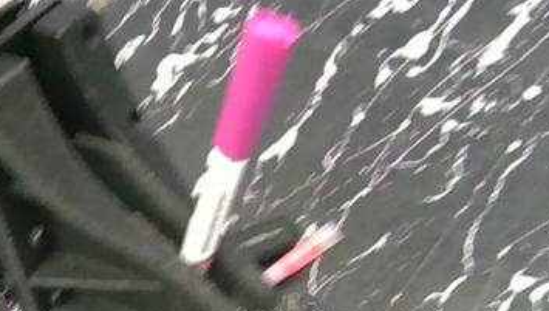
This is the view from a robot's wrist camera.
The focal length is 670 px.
From the camera, how far is point (418, 223)? -> Roughly 411 mm.
distance from camera to point (344, 153)? -> Roughly 449 mm.
Let me know whether point (195, 141) is farther from the camera than 300 mm. (Y/N) -> Y.
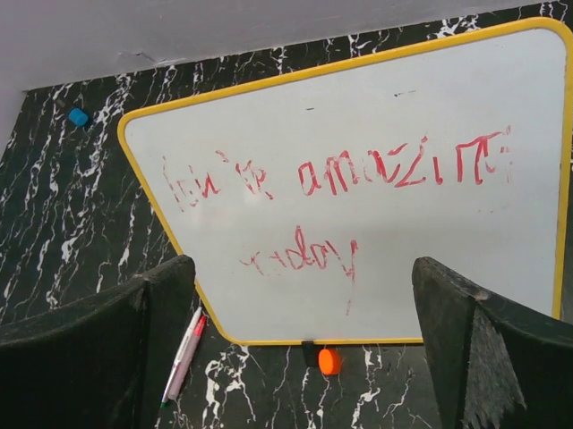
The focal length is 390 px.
From the camera, how far is point (298, 172)? -> Roughly 319 mm.
distance from camera to point (262, 45)? -> Roughly 646 mm.
Let me know whether point (256, 196) is farther from the camera than 200 mm. (Y/N) -> Y.
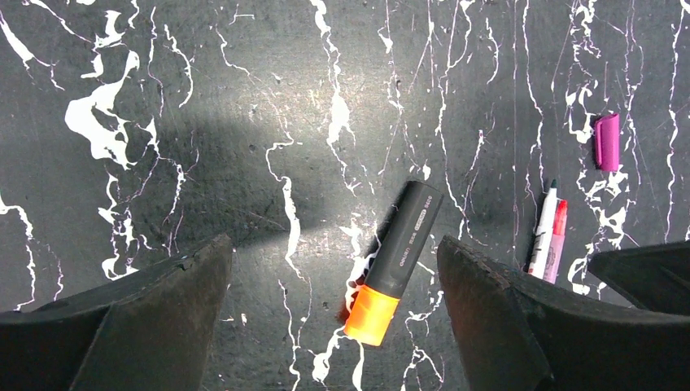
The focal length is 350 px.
From the camera, how far is point (19, 54)? -> Roughly 162 mm.
distance from camera to point (76, 196)? -> Roughly 179 mm.
Let me know whether point (454, 166) is farther from the camera than 140 mm. (Y/N) -> Y.
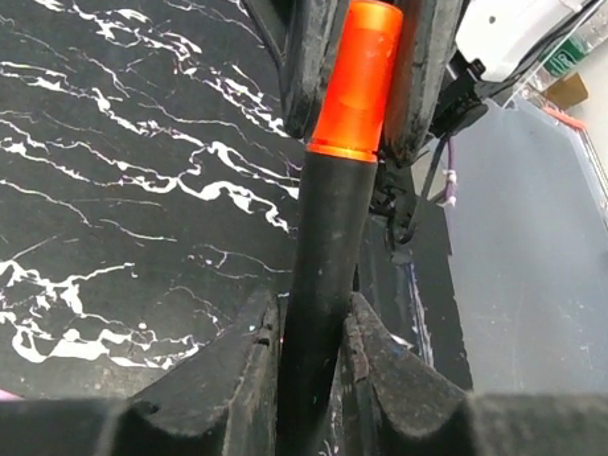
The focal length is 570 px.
From the camera, how far is point (574, 294)? -> Roughly 700 mm.
distance from camera to point (606, 62)? -> Roughly 2762 mm.
Let me know whether point (365, 368) is farther from the camera than 200 mm. (Y/N) -> N.
